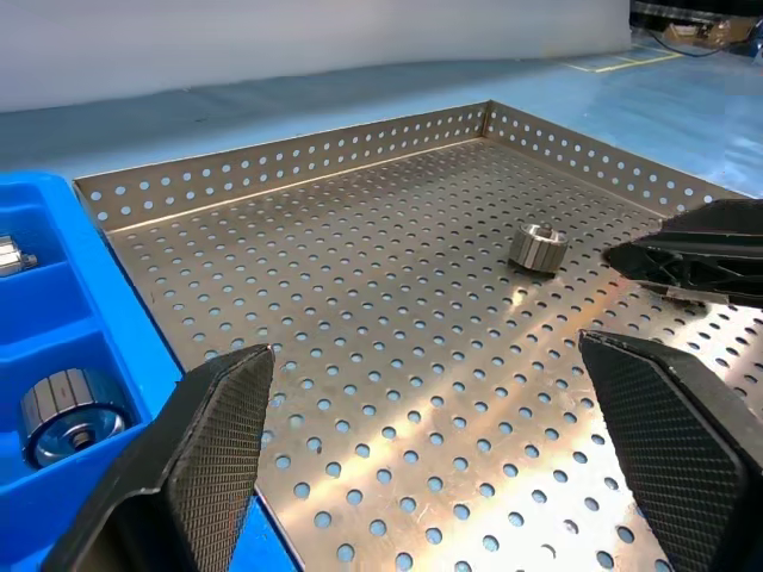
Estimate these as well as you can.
Query: How wide does the hand have to open to take the metal roller at pixel (539, 247), in cm?
Result: 3.4 cm.
Query: In three-dimensional space, how far apart are the metal roller at pixel (539, 247) and the blue tray at pixel (73, 312), in cm?
Result: 27.1 cm.
